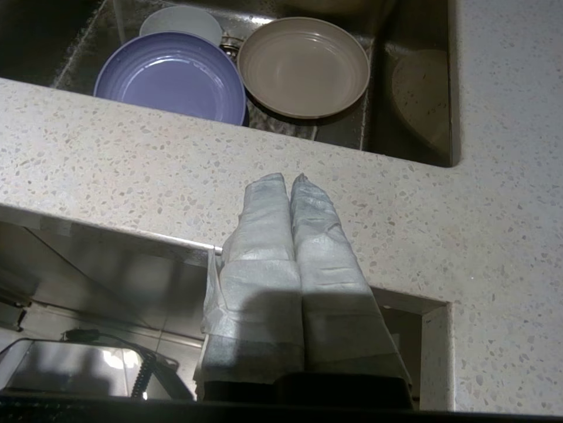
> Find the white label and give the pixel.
I don't see a white label.
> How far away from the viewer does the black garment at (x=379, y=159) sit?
I don't see a black garment.
> Which one is farther, camera-wise: the point at (x=76, y=225) or the point at (x=155, y=378)?
The point at (x=155, y=378)
> Can you see the counter?
Yes
